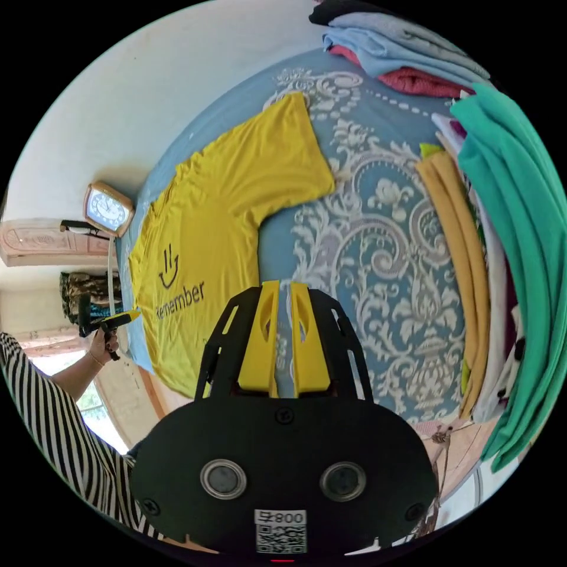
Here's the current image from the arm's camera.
Tell me the distance from the viewpoint to the spot at pixel (289, 160). Answer in cm.
About 21.3 cm
What's the range from the camera to the spot at pixel (207, 266) in cm?
About 30.9 cm
In terms of distance from the camera, by what margin does the spot at pixel (143, 215) exceed the spot at pixel (240, 230) in cm?
About 27.0 cm
Hey, which is nearer the camera, the spot at pixel (148, 368) or the spot at pixel (227, 286)?
The spot at pixel (227, 286)
